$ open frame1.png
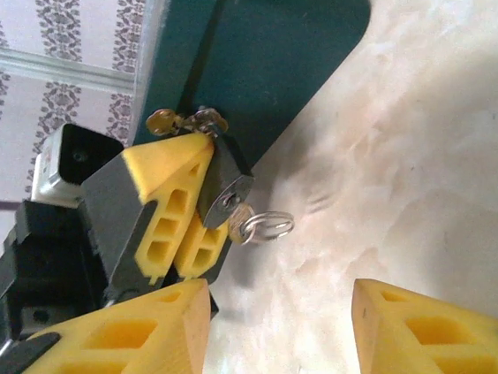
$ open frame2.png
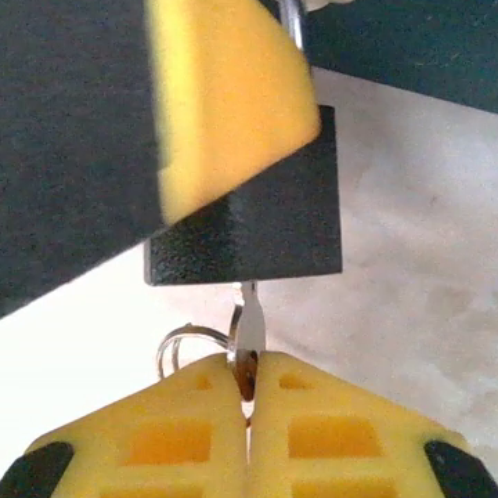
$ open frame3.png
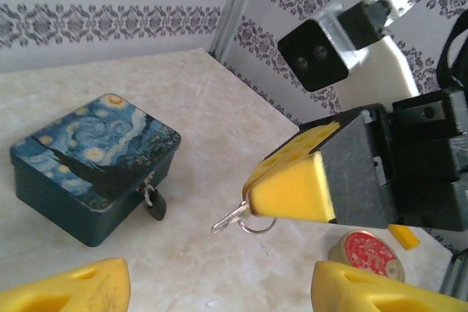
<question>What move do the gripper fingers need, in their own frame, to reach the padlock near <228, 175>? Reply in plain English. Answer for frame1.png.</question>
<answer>2.1 centimeters to the left, 0.6 centimeters up and 5.9 centimeters forward to reach the padlock near <228, 175>.</answer>
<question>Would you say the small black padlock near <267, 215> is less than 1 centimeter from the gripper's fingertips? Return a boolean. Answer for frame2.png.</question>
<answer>False</answer>
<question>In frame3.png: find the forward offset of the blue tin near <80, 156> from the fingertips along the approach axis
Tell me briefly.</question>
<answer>Something like 26.5 centimeters.</answer>
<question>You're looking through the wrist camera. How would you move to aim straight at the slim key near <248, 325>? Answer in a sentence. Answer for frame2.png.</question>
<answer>Correction is 0.1 centimeters to the right and 1.1 centimeters up.</answer>
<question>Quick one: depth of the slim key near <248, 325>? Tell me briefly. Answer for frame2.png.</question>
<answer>Around 9.1 centimeters.</answer>
